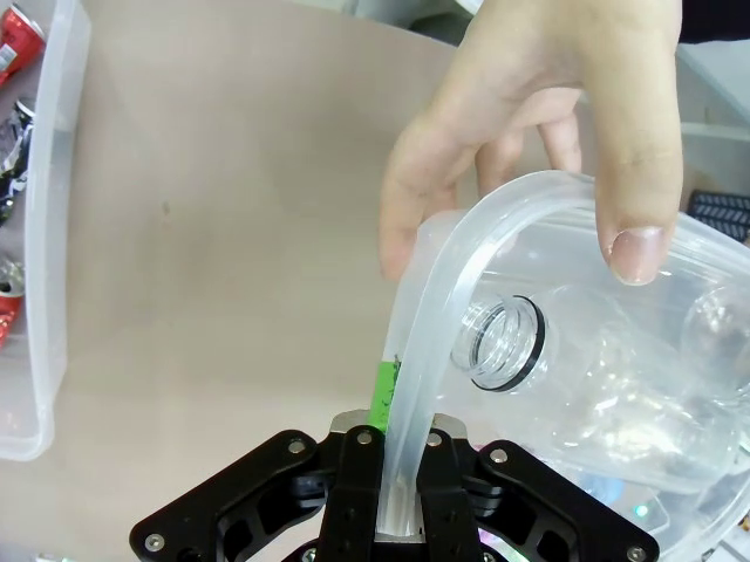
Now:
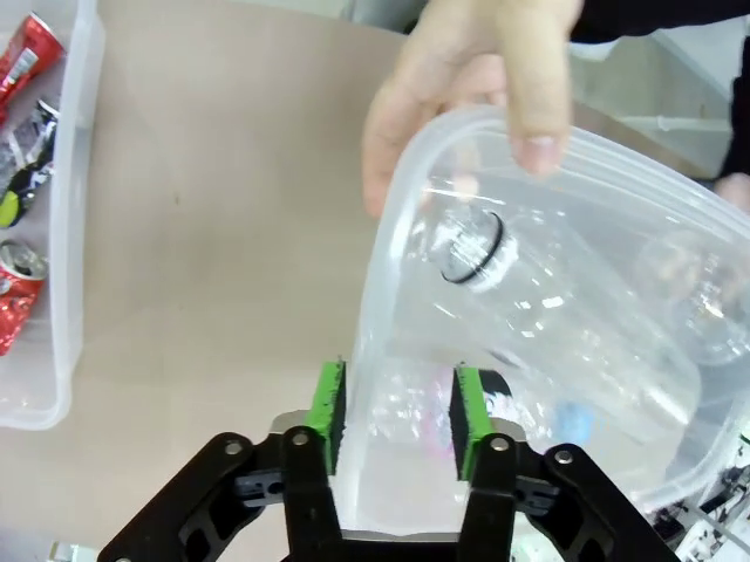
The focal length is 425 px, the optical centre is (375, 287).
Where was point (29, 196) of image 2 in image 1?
[8, 204]
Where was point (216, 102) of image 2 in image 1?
[209, 103]
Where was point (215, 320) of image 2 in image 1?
[206, 339]
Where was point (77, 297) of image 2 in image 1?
[60, 313]
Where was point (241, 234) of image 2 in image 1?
[235, 248]
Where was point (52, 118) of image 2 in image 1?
[30, 121]
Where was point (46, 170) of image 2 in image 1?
[24, 177]
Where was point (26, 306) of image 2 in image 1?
[5, 323]
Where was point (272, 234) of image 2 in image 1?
[269, 249]
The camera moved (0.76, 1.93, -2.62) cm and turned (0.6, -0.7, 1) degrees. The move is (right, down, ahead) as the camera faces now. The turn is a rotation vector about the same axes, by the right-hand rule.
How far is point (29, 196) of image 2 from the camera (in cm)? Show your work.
Match in image 1: (8, 204)
Lens distortion: too large to triangulate
Depth by eye ≈ 26.3 cm
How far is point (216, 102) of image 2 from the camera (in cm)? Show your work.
Match in image 1: (209, 103)
Lens distortion: too large to triangulate
Depth by eye ≈ 30.4 cm
